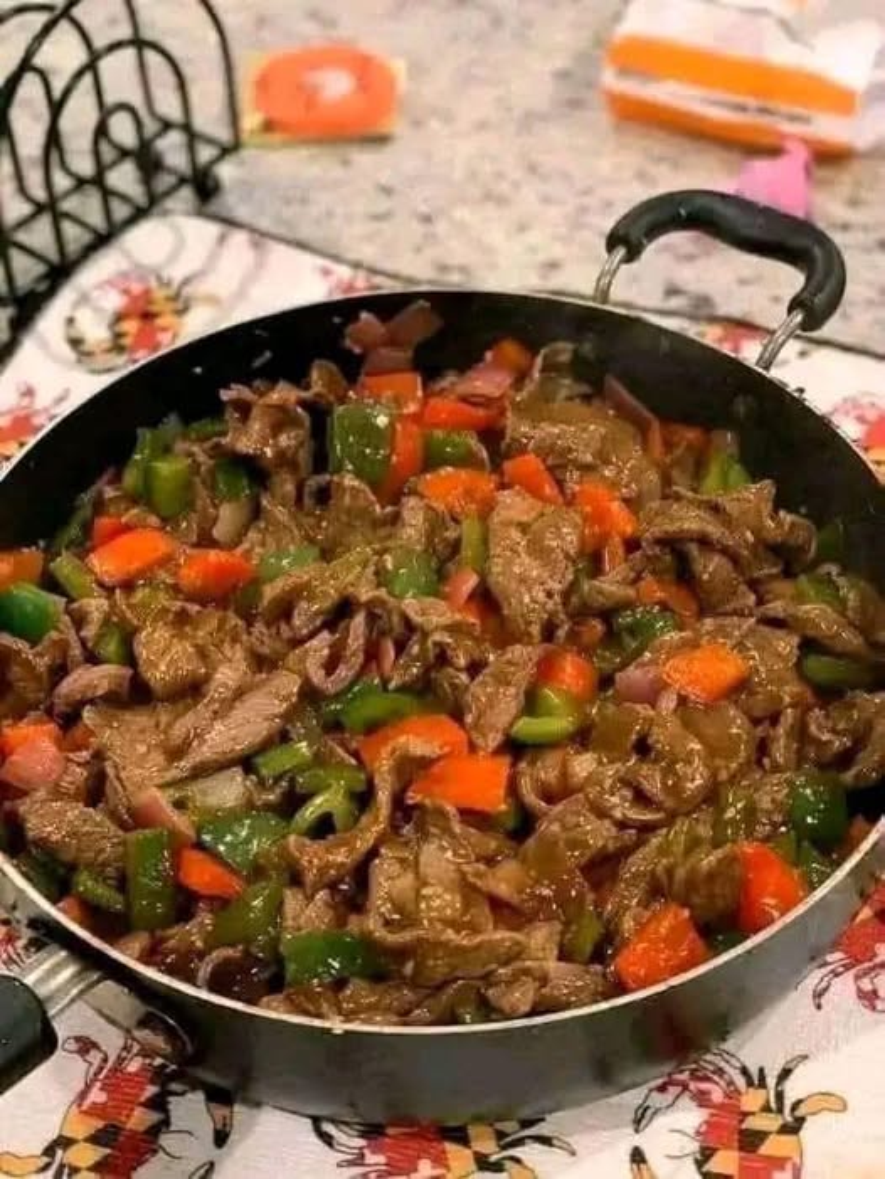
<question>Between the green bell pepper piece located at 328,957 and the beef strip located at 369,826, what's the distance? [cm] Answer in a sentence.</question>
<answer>The estimated distance from the beef strip located at 369,826 to the green bell pepper piece located at 328,957 is 5.0 cm.</answer>
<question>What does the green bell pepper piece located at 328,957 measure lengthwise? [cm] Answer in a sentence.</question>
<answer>Along its longest axis, the green bell pepper piece located at 328,957 measures 3.1 cm.</answer>
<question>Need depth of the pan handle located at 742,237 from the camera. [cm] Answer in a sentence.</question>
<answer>The depth at the pan handle located at 742,237 is 89.9 cm.</answer>
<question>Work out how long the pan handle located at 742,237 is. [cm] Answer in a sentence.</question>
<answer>Physically, the pan handle located at 742,237 is about 8.4 cm in length.</answer>
